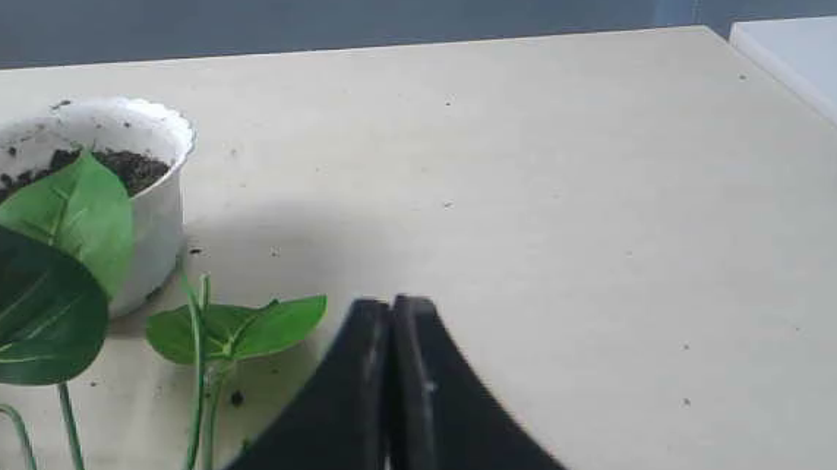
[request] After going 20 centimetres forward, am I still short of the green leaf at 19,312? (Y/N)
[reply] N
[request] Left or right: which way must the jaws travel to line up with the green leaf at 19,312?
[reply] Left
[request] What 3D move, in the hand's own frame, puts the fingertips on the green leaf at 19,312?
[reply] Left 12.5 centimetres, down 6.3 centimetres and forward 11.2 centimetres
